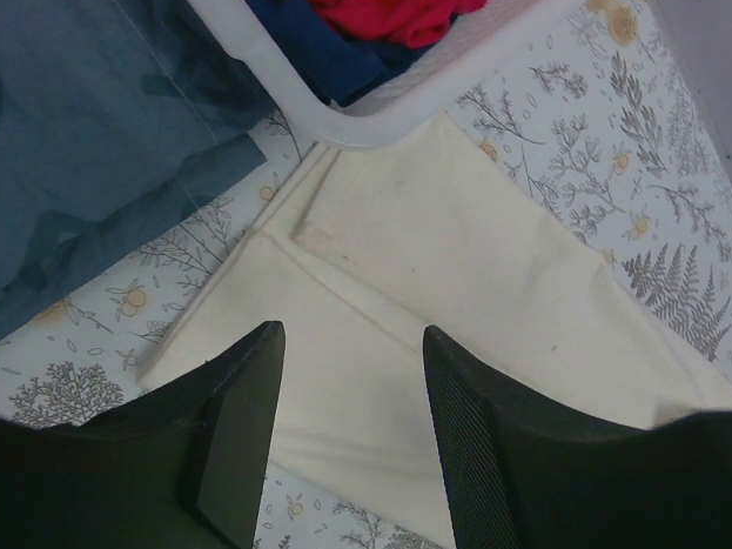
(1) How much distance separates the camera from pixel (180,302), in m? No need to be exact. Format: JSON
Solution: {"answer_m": 0.27}
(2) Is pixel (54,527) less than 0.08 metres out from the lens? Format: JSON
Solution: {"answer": true}
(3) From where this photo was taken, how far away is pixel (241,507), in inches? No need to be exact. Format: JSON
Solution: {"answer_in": 4}
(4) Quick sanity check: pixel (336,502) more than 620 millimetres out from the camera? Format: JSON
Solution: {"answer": false}
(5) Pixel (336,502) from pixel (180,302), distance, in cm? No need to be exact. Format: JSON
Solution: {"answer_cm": 17}
